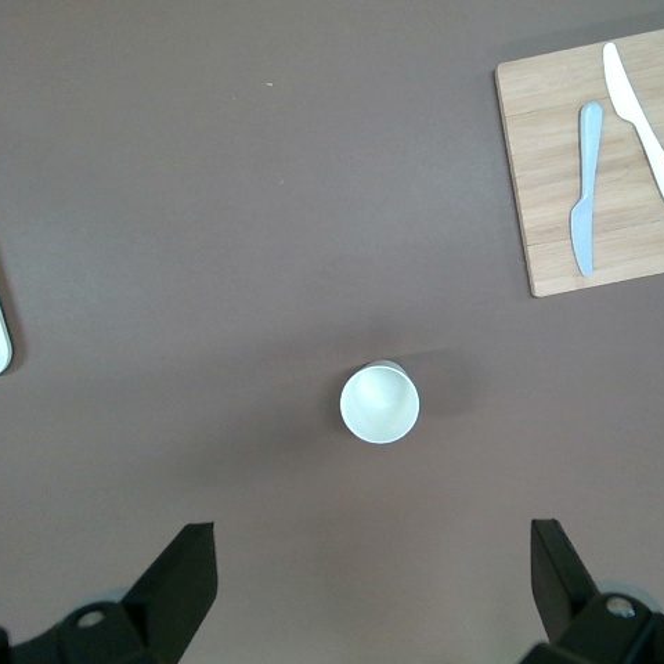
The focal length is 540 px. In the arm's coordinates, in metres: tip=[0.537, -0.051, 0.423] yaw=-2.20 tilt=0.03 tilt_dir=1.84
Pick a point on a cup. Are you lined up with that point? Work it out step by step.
Cup: at (379, 397)
Where the gripper would land: (403, 333)
Error right in the image ~ -0.027 m
Error up in the image ~ -0.070 m
Image right, in the arm's axes = (cos(yaw), sin(yaw)) = (cos(-2.20), sin(-2.20)) = (-0.589, -0.808)
Image up, in the arm's axes = (-sin(yaw), cos(yaw)) = (0.808, -0.589)
Move = error right * image right + error up * image up = -0.027 * (-0.589, -0.808) + (-0.070) * (0.808, -0.589) = (-0.041, 0.063) m
Goal = tip + move = (0.537, -0.051) + (-0.041, 0.063) = (0.496, 0.012) m
Length of the move = sqrt((-0.041)**2 + 0.063**2) = 0.075 m
Lined up (within 0.02 m)? 0.075 >= 0.02, so no
